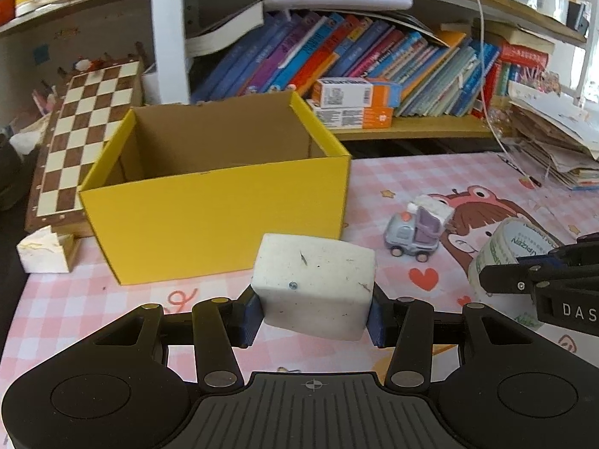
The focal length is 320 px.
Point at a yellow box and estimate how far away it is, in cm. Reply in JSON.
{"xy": [182, 196], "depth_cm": 24.6}
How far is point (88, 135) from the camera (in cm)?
34.3
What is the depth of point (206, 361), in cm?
6.5
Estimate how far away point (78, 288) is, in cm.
26.9
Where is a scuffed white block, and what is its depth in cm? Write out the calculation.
Pixel: (313, 286)
Opposite edges: (252, 277), (371, 295)
Apparent size = √((371 - 252)² + (295 - 277)²) = 120 px
Actual size ≈ 4.8 cm
Distance = focal length · actual size / apparent size = 320 · 4.8 / 120 = 12.8 cm
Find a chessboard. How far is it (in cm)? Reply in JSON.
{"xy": [84, 118], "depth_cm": 35.3}
